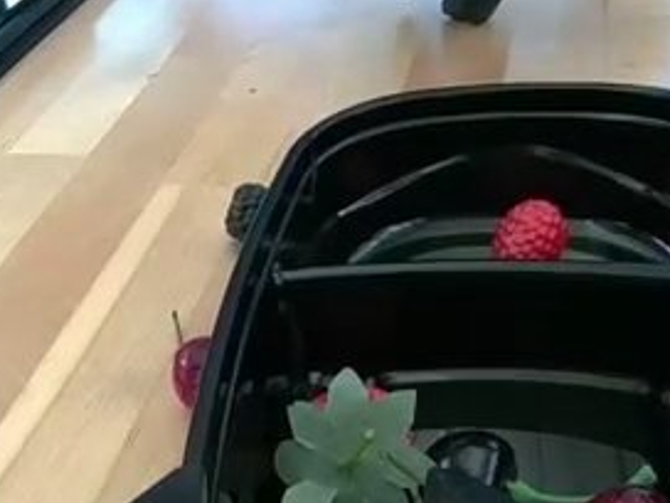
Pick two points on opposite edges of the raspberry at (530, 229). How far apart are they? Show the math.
True size ≈ 2.3 cm
Opposite edges: (496, 229), (567, 229)
Apparent size = 567 - 496 = 71 px
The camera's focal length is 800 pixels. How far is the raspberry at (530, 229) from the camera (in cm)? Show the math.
Distance from the camera = focal length · true size / apparent size = 800 · 2.3 / 71 = 25.9 cm
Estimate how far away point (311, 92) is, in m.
0.400
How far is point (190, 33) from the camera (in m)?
0.479
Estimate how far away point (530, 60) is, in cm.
39.4
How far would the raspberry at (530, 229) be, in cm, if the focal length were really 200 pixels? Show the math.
Distance from the camera = focal length · true size / apparent size = 200 · 2.3 / 71 = 6.5 cm
